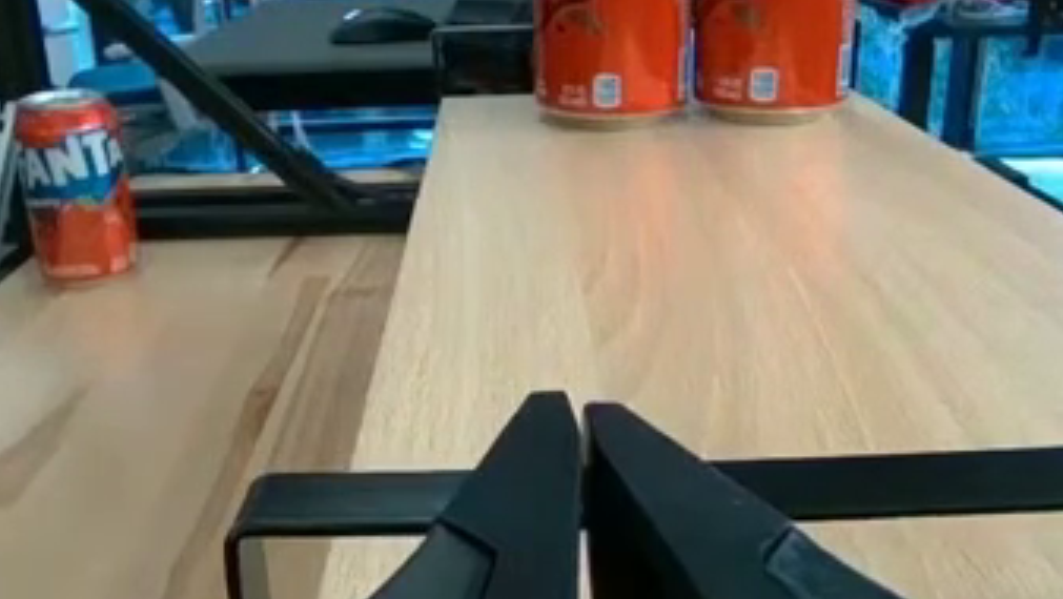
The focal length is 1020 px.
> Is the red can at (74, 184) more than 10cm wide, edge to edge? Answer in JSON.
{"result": false}
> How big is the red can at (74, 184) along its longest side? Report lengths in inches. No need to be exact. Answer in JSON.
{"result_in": 5}
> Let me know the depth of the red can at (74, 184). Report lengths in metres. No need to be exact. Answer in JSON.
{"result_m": 0.67}
